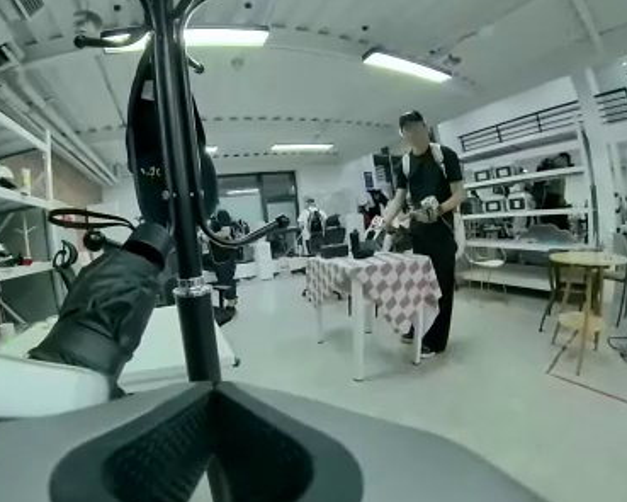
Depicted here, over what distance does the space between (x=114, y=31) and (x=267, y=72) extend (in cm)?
183.6

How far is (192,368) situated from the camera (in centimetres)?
29.8

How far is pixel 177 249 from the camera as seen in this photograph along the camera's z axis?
0.288 meters

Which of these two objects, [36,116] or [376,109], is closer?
[36,116]

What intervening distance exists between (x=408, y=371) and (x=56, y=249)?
102.81 inches

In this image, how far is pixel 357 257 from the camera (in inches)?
80.01

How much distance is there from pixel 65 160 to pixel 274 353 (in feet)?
12.704

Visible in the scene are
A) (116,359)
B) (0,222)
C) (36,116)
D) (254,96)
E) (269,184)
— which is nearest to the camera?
(116,359)

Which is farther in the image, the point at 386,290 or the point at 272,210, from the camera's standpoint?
the point at 272,210

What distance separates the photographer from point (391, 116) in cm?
447.9

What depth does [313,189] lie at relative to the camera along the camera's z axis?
17.663 feet

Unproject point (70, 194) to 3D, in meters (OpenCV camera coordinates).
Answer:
(-3.417, -0.897, 2.569)

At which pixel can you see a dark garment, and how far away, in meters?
(157, 157), 0.272 meters

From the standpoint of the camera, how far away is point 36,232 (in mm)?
1054

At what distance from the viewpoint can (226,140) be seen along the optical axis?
163.72 inches

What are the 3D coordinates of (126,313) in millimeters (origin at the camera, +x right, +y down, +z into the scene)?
(-109, 39, 123)

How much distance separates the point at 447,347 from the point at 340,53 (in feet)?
9.023

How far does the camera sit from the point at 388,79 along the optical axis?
10.554ft
